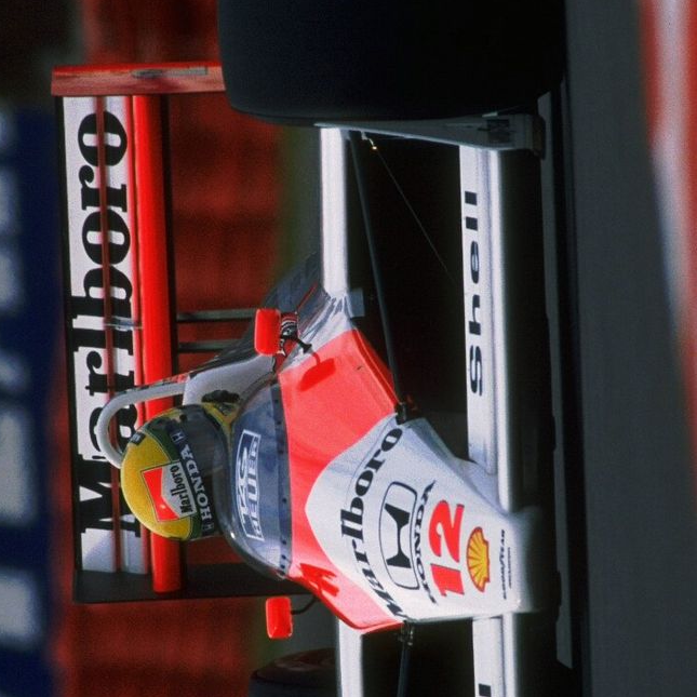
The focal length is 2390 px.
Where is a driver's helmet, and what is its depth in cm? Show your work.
Position in the image: (174, 471)
Opposite edges: (166, 538), (183, 406)
Size in pixels = sqrt((183 - 166)^2 + (538 - 406)^2) = 133 px
Physical size: about 24.6 cm
Depth = focal length * physical size / size in pixels = 2390 * 24.6 / 133 = 442.1 cm
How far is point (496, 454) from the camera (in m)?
3.844
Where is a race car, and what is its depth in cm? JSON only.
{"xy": [365, 437], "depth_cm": 408.6}
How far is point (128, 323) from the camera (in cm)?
461.9
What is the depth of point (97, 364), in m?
4.632
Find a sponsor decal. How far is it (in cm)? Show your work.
Position in the image: (101, 322)
Opposite edges: (91, 99), (105, 566)
Size in pixels = sqrt((105 - 91)^2 + (566 - 99)^2) = 467 px
Physical size: about 90.3 cm
Depth = focal length * physical size / size in pixels = 2390 * 90.3 / 467 = 462.1 cm
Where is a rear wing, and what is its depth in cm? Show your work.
Position in the image: (129, 320)
Opposite edges: (115, 67), (142, 600)
Size in pixels = sqrt((142 - 115)^2 + (600 - 67)^2) = 534 px
Physical size: about 103.0 cm
Depth = focal length * physical size / size in pixels = 2390 * 103.0 / 534 = 461.0 cm
